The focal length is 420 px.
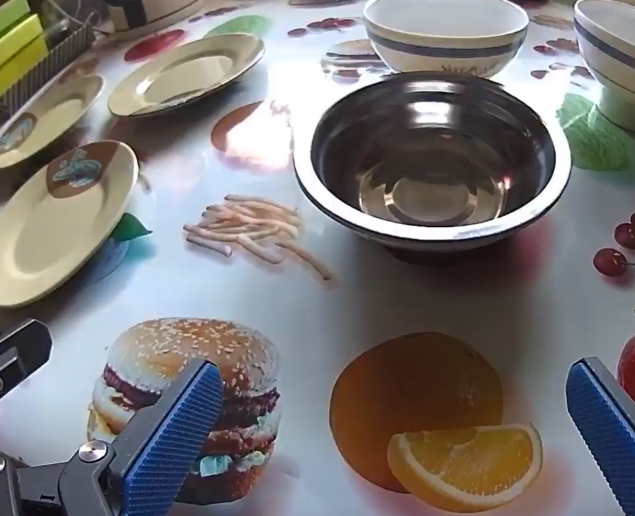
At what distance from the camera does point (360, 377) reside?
158 millimetres

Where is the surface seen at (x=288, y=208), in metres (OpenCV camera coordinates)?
(-0.016, -0.026, 0.223)

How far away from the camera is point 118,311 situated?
20.1cm

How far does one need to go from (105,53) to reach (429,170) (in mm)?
514

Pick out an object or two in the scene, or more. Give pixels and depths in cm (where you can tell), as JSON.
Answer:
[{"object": "wide bowl", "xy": [445, 30]}, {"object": "steel bowl", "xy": [432, 160], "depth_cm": 21.8}]

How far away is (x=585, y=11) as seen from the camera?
205 mm

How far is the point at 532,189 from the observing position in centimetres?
17.1

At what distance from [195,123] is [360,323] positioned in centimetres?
21.3

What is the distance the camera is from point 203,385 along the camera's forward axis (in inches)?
4.07

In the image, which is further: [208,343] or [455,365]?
[208,343]

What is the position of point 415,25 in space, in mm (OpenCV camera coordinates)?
(66, -170, 264)

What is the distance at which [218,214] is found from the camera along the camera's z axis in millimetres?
231

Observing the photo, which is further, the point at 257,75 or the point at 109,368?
the point at 257,75

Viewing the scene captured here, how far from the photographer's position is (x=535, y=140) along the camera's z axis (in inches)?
7.10

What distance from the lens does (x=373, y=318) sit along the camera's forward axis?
173mm

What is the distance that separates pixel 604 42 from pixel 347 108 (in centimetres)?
15.8

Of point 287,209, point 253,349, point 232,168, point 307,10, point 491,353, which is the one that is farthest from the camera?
point 307,10

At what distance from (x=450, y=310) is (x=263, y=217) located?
0.109m
